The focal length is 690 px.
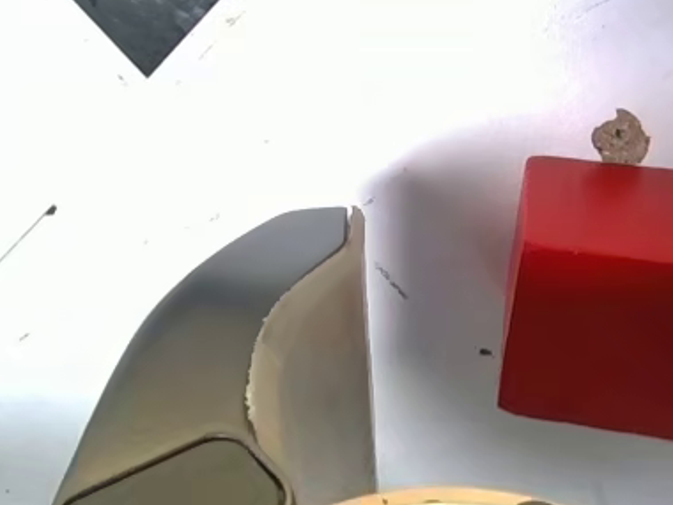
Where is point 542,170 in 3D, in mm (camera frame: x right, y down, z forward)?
(43, -17, 143)

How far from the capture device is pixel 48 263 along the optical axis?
202 millimetres

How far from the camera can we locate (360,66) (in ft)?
0.494

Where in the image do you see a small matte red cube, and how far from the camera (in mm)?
(626, 298), 115 mm

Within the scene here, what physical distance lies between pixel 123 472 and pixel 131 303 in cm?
13.6

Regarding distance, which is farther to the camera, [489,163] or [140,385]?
[489,163]

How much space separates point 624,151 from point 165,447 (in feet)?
0.377

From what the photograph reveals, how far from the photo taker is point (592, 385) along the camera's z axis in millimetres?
124

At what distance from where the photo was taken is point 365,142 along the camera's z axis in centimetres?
15.9

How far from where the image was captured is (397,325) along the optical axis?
0.183 m

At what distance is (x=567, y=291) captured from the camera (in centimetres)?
11.7

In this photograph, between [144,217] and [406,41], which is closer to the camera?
[406,41]

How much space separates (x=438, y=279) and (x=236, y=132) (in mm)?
61

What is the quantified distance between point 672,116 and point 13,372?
0.689 ft

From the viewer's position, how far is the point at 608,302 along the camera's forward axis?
0.116 meters

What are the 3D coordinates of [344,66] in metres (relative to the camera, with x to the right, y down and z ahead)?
(0.002, -0.040, 0.152)

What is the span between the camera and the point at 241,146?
0.550 ft

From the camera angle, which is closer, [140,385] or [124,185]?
[140,385]
